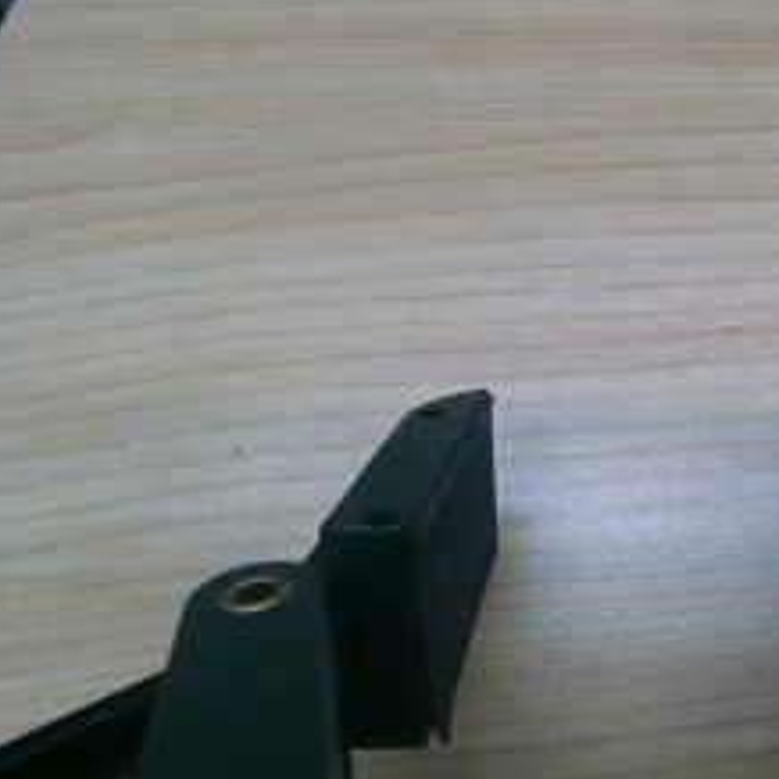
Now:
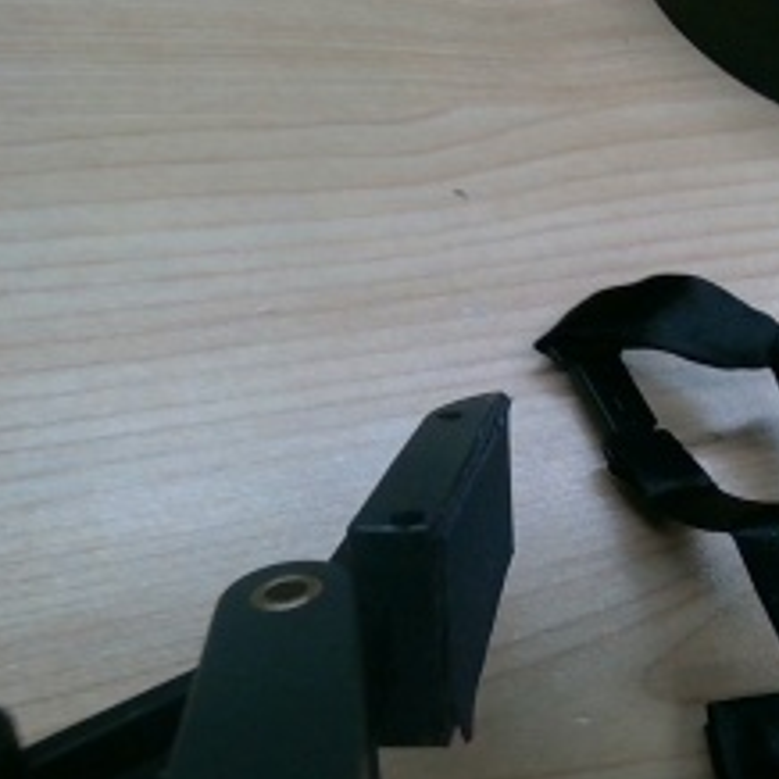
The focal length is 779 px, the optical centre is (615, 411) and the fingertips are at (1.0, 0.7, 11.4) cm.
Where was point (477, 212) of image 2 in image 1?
out of view
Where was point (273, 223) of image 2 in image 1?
[724, 232]
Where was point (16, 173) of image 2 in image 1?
[474, 175]
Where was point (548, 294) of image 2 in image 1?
out of view
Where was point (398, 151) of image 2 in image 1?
out of view
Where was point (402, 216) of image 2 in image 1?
out of view
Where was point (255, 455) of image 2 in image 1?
[730, 491]
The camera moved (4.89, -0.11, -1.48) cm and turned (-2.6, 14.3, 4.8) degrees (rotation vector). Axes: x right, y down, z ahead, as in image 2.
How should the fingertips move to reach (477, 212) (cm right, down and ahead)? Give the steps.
Same point in image 1: out of view, so can't triangulate
Depth: about 16.2 cm
Right of the camera = (x - centre x) * depth / focal length = (477 - 615) * 16.2 / 779 = -2.9 cm
Down from the camera = (y - centre y) * depth / focal length = (212 - 411) * 16.2 / 779 = -4.1 cm
Offset = (right, down, depth) - fingertips = (-2.9, -4.1, 16.2) - (1.0, 0.7, 11.4) = (-3.9, -4.8, 4.8) cm
Would the fingertips close on that exact spot? no
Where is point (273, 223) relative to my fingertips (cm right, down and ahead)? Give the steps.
Same point in image 1: (724, 232)
Lens distortion: small
With the camera's turn undone = (724, 232) rotated by (2.6, -14.3, -4.8) degrees = (512, 194)
Disparity in x = 512 - 273 = 239 px
Pixels from centre = 512 - 615 = -103 px
Depth = (focal length * move right - pixels from centre * move ahead) / disparity = (779 * 4.89 - (-103) * (-1.48)) / 239 = (3809.31 - 152.44) / 239 = 3656.87 / 239 = 15.3 cm
Right of the camera = (x - centre x) * depth / focal length = (273 - 615) * 15.3 / 779 = -6.7 cm
Down from the camera = (y - centre y) * depth / focal length = (223 - 411) * 15.3 / 779 = -3.7 cm
Offset = (right, down, depth) - fingertips = (-6.7, -3.7, 15.3) - (1.0, 0.7, 11.4) = (-7.7, -4.4, 3.9) cm
Would the fingertips close on that exact spot? no
